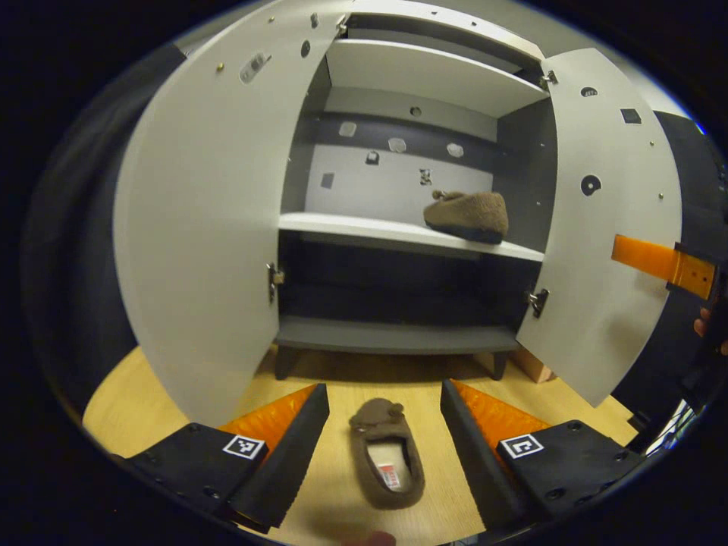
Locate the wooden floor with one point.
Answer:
(142, 402)

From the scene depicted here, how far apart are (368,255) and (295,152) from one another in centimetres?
34.9

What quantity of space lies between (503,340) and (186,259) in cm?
50.7

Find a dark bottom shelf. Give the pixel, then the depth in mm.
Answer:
[391,337], 406 mm

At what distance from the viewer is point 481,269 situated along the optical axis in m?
0.635

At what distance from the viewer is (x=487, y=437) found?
0.231 feet

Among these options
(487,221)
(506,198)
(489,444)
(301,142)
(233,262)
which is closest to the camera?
(489,444)

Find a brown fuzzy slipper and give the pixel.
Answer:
(384, 462)

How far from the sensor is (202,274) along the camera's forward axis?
6.69 inches

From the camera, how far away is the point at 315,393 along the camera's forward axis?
13.3cm

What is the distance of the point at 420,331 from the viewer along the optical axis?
42.9cm

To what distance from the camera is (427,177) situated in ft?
1.935

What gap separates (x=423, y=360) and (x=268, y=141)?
54.9 centimetres

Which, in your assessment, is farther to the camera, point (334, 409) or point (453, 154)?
point (453, 154)

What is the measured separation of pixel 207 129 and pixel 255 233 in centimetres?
16.1

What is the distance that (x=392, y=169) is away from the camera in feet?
1.915

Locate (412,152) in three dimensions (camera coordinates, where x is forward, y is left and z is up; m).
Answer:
(0.567, -0.124, 0.369)

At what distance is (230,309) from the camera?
8.98 inches

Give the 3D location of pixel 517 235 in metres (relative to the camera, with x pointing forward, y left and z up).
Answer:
(0.497, -0.370, 0.106)

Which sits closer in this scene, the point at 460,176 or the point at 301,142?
the point at 301,142
